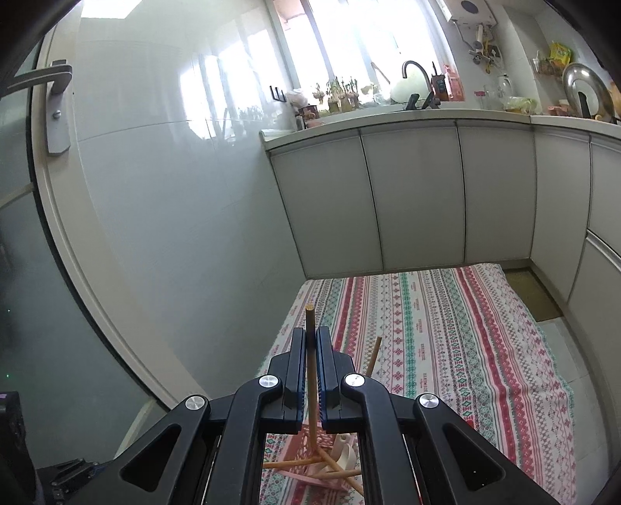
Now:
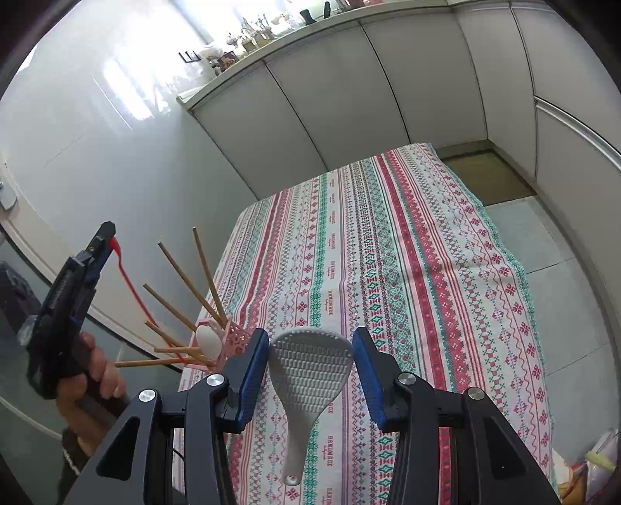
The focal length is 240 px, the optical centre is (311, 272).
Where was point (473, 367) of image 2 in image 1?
[536, 468]
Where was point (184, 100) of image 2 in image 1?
[266, 138]
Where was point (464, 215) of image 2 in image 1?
[534, 346]
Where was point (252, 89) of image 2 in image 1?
[338, 155]
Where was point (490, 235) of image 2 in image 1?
[552, 364]
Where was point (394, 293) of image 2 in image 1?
[484, 411]
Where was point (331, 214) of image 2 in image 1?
[417, 322]
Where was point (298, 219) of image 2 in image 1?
[380, 317]
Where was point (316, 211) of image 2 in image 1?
[400, 314]
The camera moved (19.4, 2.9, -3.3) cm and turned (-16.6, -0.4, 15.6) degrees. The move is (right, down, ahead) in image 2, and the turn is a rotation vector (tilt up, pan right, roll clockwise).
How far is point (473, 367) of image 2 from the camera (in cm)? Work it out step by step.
In image 1: (536, 468)
Lens distortion: too large to triangulate
Depth by eye ≈ 21.5 cm
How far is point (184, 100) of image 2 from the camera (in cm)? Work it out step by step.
In image 1: (266, 138)
Lens distortion: too large to triangulate
Depth by eye ≈ 75.1 cm
